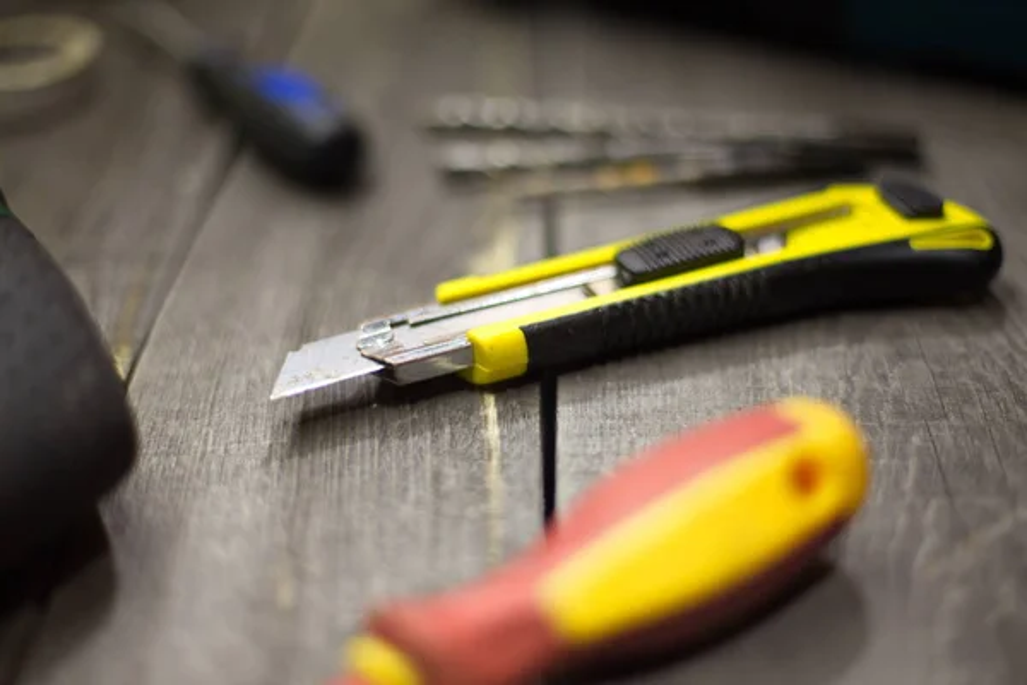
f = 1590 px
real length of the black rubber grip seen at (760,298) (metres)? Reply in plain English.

around 0.108 m

